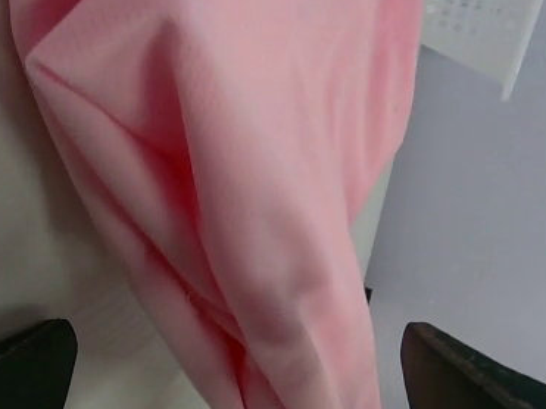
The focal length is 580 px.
Question: How much left-right adjustment before the fingers are lined up with the pink cloth near (218, 50)? Use m.
Answer: 0.002 left

Question: Along the direction of approach, how far does the pink cloth near (218, 50) lie ahead of the tips? Use m. Number only.
Answer: 0.025

